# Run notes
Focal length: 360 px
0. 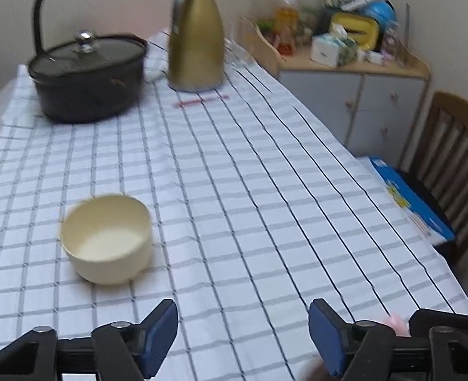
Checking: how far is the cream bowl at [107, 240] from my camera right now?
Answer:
The camera is separated from the cream bowl at [107, 240] by 43.5 centimetres.
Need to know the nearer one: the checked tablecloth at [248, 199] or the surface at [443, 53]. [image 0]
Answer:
Checking the checked tablecloth at [248, 199] against the surface at [443, 53], the one with less depth is the checked tablecloth at [248, 199].
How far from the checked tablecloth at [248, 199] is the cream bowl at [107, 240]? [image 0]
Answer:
The straight-line distance between the cream bowl at [107, 240] and the checked tablecloth at [248, 199] is 20.9 centimetres.
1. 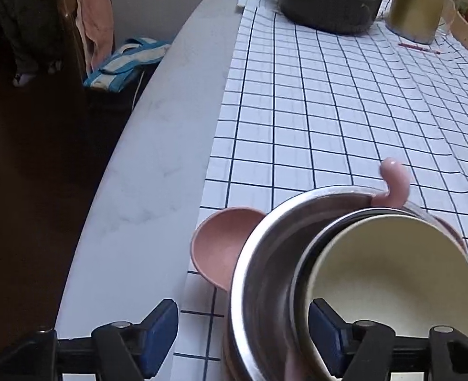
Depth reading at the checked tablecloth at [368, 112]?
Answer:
The depth of the checked tablecloth at [368, 112] is 51.1 centimetres.
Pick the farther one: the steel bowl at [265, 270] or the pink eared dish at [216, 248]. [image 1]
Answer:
Of the steel bowl at [265, 270] and the pink eared dish at [216, 248], the more remote from the camera is the pink eared dish.
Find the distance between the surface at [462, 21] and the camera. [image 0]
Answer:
The z-distance from the camera to the surface at [462, 21] is 87.9 centimetres.
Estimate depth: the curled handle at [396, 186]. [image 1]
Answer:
The estimated depth of the curled handle at [396, 186] from the camera is 21.7 centimetres.
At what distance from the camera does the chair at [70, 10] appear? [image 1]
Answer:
The range from the camera to the chair at [70, 10] is 84.7 centimetres.
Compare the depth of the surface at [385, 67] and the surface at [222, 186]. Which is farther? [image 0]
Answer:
Of the surface at [385, 67] and the surface at [222, 186], the one with the larger depth is the surface at [385, 67].
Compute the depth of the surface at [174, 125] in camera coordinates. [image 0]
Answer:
The surface at [174, 125] is at a depth of 67.9 centimetres.
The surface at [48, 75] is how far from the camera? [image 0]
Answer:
The estimated depth of the surface at [48, 75] from the camera is 58.2 centimetres.
